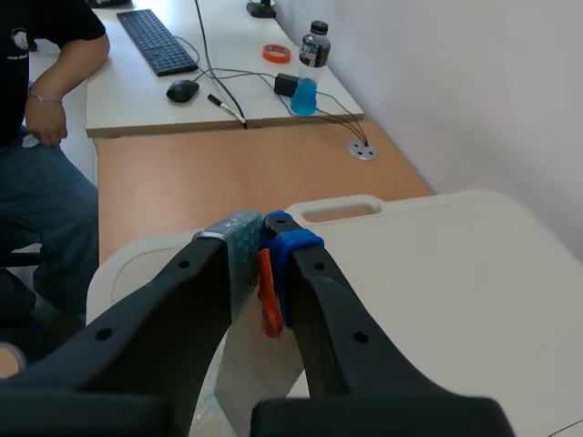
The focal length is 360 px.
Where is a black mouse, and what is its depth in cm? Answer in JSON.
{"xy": [180, 91], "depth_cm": 86.3}
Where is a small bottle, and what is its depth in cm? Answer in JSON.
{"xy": [314, 50], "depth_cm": 79.5}
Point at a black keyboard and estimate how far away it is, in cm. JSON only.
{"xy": [155, 41], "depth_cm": 102.8}
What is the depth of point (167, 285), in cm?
8.1
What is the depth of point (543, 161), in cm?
58.3
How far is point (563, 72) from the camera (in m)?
0.53
